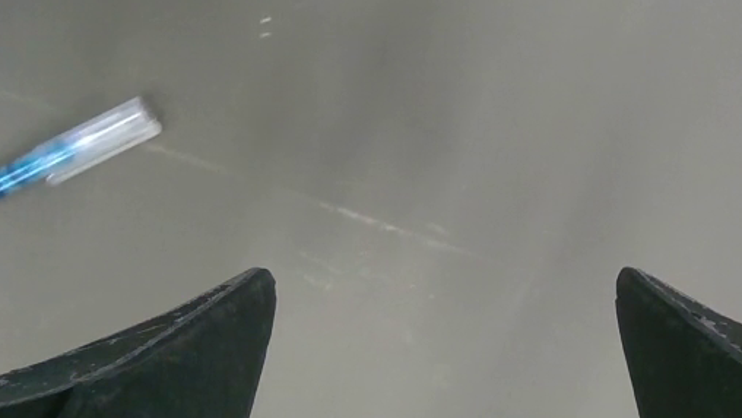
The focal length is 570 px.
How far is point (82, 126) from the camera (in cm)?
20.6
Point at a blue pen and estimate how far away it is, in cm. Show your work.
Position in the image: (129, 124)
Edge pixels: (62, 135), (79, 171)
Apparent span = √((79 - 62)² + (171 - 135)²) = 40 px
True span ≈ 1.4 cm
Depth = focal length × true span / apparent span = 570 × 1.4 / 40 = 19.9 cm
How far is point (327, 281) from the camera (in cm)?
25.0
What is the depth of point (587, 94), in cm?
25.9
